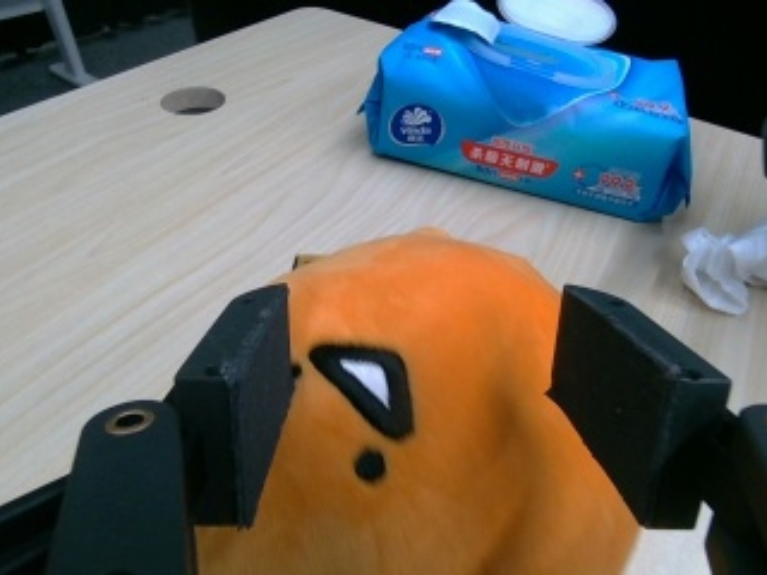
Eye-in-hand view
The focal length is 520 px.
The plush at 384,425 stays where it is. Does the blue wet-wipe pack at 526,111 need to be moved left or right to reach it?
left
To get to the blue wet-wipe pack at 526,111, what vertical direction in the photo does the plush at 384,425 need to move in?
up
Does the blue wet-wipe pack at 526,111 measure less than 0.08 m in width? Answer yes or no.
no
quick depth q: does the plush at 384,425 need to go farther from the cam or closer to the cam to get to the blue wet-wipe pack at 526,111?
farther
